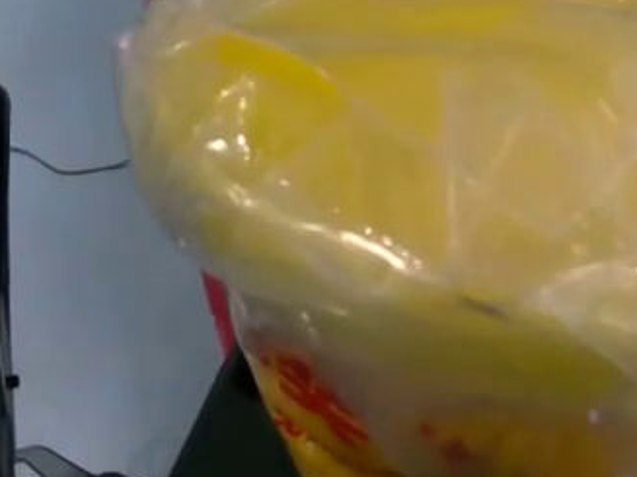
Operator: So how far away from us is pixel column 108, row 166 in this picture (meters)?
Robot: 1.440m
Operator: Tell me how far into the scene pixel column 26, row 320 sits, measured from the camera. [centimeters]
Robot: 122.9cm
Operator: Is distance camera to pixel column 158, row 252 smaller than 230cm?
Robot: yes
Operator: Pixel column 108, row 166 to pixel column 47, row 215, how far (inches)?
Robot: 6.4in
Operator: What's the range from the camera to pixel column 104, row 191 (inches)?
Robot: 55.5in
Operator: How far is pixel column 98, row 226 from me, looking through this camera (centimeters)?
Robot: 135.4cm
